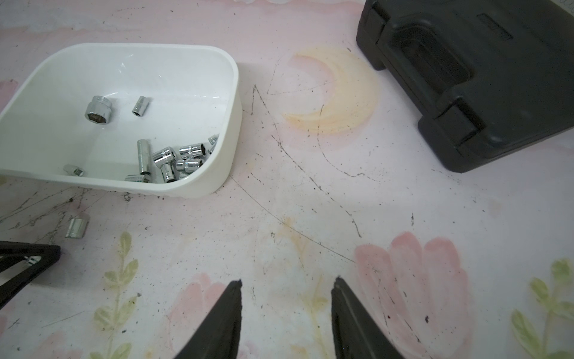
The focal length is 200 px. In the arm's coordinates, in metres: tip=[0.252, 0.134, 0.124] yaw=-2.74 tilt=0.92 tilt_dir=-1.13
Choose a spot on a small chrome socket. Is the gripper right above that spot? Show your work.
Small chrome socket: pixel (98, 111)
Spot straight below the gripper: (290, 286)
Offset right in the image: about -0.253 m
Offset up in the image: about 0.190 m
Image right, in the arm's axes = (cos(yaw), sin(yaw)) = (cos(-2.74), sin(-2.74)) = (-0.920, -0.391)
Image up, in the arm's axes = (-sin(yaw), cos(yaw)) = (0.391, -0.920)
Move = offset right * image right + offset up * image up = -0.253 * (-0.920, -0.391) + 0.190 * (0.391, -0.920) = (0.307, -0.076) m
Goal = tip + move = (0.252, 0.134) + (0.307, -0.076) = (0.559, 0.058) m
Distance to move = sqrt(0.307^2 + (-0.076)^2) = 0.316 m
Lined up (within 0.02 m)? 0.316 >= 0.02, so no
